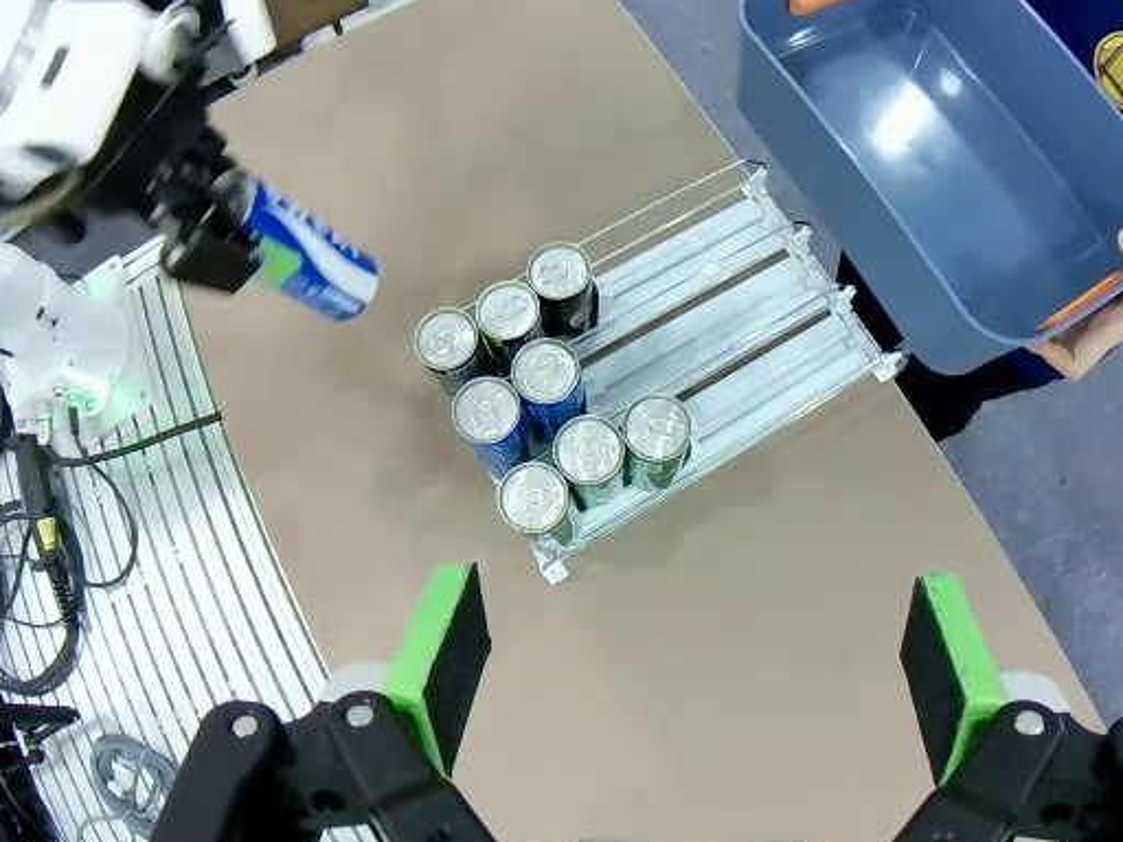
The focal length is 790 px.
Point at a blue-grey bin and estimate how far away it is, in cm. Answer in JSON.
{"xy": [970, 163], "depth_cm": 56.2}
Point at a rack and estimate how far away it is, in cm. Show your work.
Pixel: (724, 316)
Edges: (583, 241), (720, 463)
Span in the image = √((720 - 583)² + (463 - 241)²) = 261 px
Actual span ≈ 25.8 cm
Depth = focal length · actual span / span in the image = 790 · 25.8 / 261 = 78.1 cm
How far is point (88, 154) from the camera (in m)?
0.243
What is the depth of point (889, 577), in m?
0.689
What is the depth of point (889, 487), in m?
0.717
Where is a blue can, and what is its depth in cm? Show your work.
Pixel: (488, 408)
Edges: (469, 442), (520, 404)
Span in the image = √((520 - 469)² + (442 - 404)²) = 64 px
Actual span ≈ 4.7 cm
Depth = focal length · actual span / span in the image = 790 · 4.7 / 64 = 58.0 cm
